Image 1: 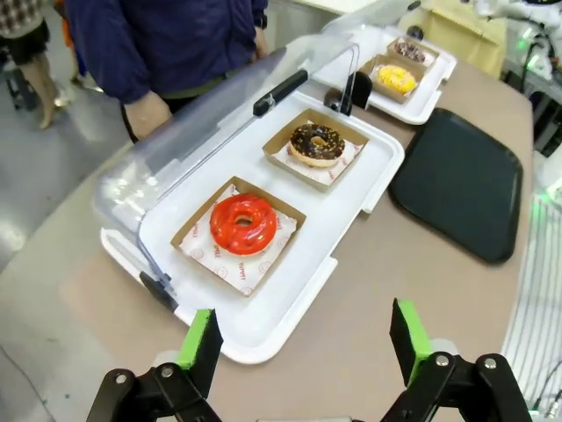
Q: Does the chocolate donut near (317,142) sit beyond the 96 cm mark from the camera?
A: No.
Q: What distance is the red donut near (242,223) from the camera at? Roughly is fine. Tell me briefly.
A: Maybe 45 cm.
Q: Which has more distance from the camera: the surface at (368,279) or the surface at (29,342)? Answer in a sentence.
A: It's the surface at (29,342).
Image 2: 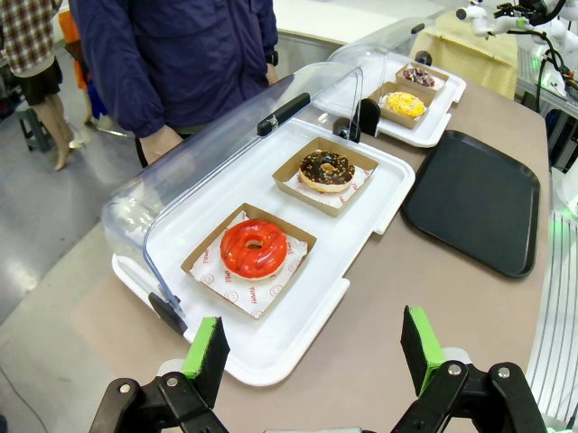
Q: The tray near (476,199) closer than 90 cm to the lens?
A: Yes.
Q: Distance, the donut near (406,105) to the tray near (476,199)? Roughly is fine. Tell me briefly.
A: roughly 28 cm
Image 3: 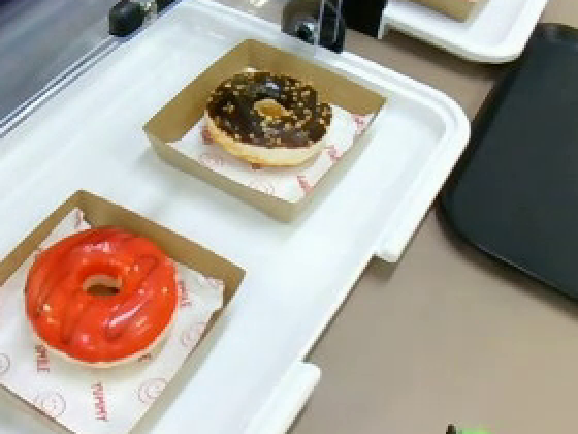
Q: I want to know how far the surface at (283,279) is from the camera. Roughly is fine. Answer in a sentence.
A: I'd estimate 49 cm.
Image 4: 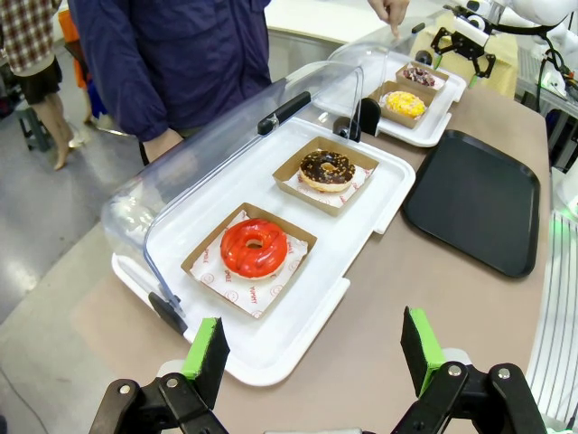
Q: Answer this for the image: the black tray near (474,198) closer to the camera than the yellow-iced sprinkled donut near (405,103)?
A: Yes.
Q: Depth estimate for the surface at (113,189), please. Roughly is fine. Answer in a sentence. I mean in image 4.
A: That's 185 cm.
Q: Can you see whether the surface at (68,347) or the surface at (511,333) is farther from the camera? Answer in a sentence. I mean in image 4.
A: The more distant is the surface at (68,347).
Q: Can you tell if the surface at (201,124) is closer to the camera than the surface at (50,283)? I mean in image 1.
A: Yes.
